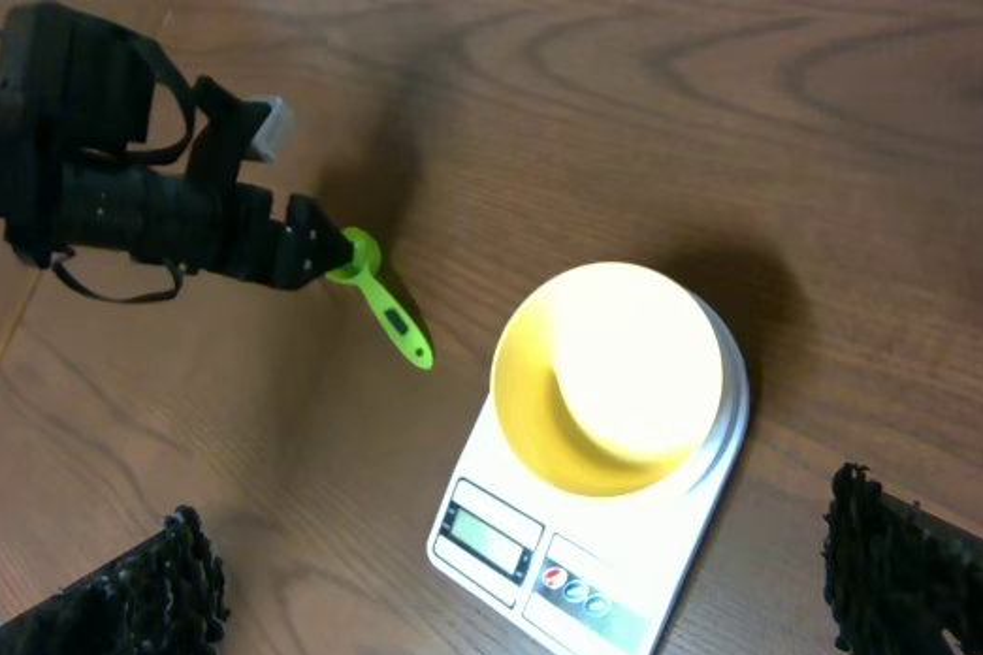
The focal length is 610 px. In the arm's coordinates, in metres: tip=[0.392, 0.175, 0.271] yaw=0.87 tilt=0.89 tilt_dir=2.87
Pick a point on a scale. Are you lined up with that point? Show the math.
Scale: at (573, 561)
Spot straight below the gripper: (740, 564)
Offset right in the picture ≈ -0.089 m
Offset up in the picture ≈ 0.001 m
Picture right, in the arm's axes = (cos(yaw), sin(yaw)) = (cos(0.87), sin(0.87)) = (0.645, 0.764)
Picture up, in the arm's axes = (-sin(yaw), cos(yaw)) = (-0.764, 0.645)
Move = offset right × picture right + offset up × picture up = -0.089 × (0.645, 0.764) + 0.001 × (-0.764, 0.645) = (-0.058, -0.067) m
Target = tip + move = (0.392, 0.175) + (-0.058, -0.067) = (0.334, 0.108) m
Length of the move = √((-0.058)² + (-0.067)²) = 0.089 m
Lined up (within 0.02 m)? 0.089 ≥ 0.02, so no
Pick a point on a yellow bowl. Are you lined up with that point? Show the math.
Yellow bowl: at (607, 366)
Spot straight below the gripper: (740, 564)
Offset right in the picture ≈ -0.053 m
Offset up in the picture ≈ 0.105 m
Picture right, in the arm's axes = (cos(yaw), sin(yaw)) = (cos(0.87), sin(0.87)) = (0.645, 0.764)
Picture up, in the arm's axes = (-sin(yaw), cos(yaw)) = (-0.764, 0.645)
Move = offset right × picture right + offset up × picture up = -0.053 × (0.645, 0.764) + 0.105 × (-0.764, 0.645) = (-0.114, 0.027) m
Target = tip + move = (0.392, 0.175) + (-0.114, 0.027) = (0.278, 0.202) m
Length of the move = √((-0.114)² + 0.027²) = 0.117 m
Lined up (within 0.02 m)? 0.117 ≥ 0.02, so no
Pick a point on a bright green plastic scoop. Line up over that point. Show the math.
Bright green plastic scoop: at (354, 273)
Spot straight below the gripper: (740, 564)
Offset right in the picture ≈ -0.259 m
Offset up in the picture ≈ 0.214 m
Picture right, in the arm's axes = (cos(yaw), sin(yaw)) = (cos(0.87), sin(0.87)) = (0.645, 0.764)
Picture up, in the arm's axes = (-sin(yaw), cos(yaw)) = (-0.764, 0.645)
Move = offset right × picture right + offset up × picture up = -0.259 × (0.645, 0.764) + 0.214 × (-0.764, 0.645) = (-0.331, -0.060) m
Target = tip + move = (0.392, 0.175) + (-0.331, -0.060) = (0.061, 0.115) m
Length of the move = √((-0.331)² + (-0.060)²) = 0.336 m
Already lined up (within 0.02 m)? 0.336 ≥ 0.02, so no
